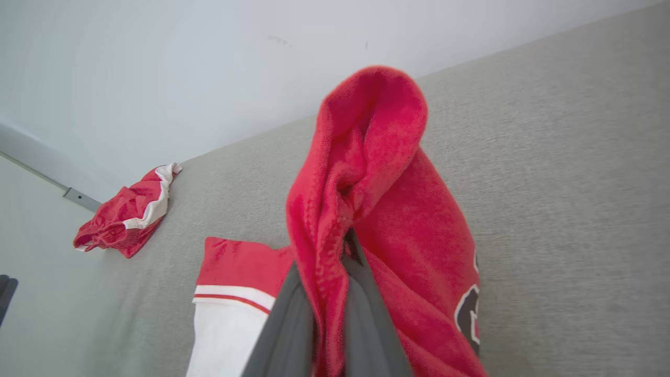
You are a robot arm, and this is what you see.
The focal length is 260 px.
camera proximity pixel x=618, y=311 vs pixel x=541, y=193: Pixel x=618, y=311
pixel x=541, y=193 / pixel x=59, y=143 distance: 138.3 centimeters
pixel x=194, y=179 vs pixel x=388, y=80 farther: Pixel x=194, y=179
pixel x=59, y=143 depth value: 89.9 centimeters
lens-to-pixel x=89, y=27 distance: 53.3 centimeters
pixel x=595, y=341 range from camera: 13.1 centimeters
